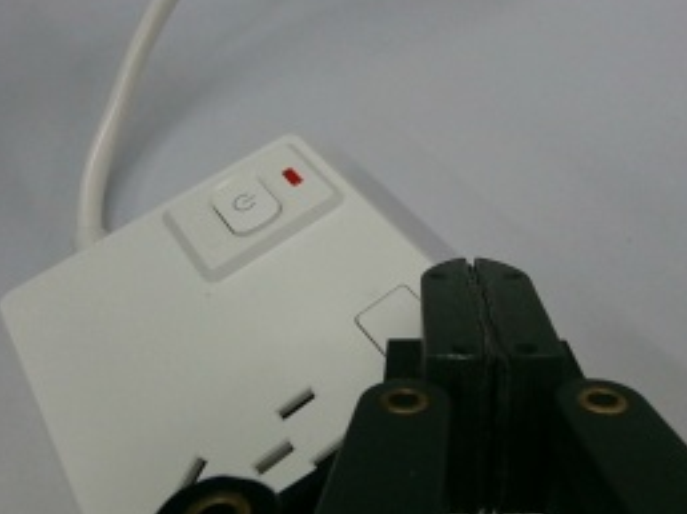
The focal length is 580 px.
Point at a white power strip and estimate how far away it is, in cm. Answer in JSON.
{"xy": [198, 334], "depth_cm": 12.4}
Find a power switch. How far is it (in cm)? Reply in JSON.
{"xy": [246, 206], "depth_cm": 14.0}
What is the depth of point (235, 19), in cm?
23.7
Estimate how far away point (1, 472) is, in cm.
13.5
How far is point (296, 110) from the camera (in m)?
0.200
